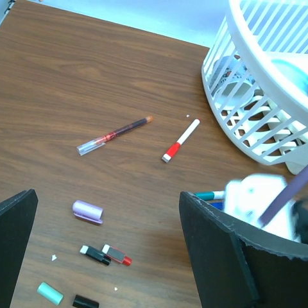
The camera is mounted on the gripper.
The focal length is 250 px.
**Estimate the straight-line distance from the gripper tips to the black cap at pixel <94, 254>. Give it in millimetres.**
197 millimetres away.

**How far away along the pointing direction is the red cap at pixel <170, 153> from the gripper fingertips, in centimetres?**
19.0 centimetres in the pointing direction.

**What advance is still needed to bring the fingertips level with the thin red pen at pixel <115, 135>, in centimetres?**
Approx. 21.6 centimetres.

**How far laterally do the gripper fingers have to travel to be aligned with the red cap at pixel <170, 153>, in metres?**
About 0.090 metres right, I think.

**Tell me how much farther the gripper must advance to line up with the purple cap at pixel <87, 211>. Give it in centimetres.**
It's 8.5 centimetres.

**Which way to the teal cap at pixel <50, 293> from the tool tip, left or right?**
Left, no doubt.

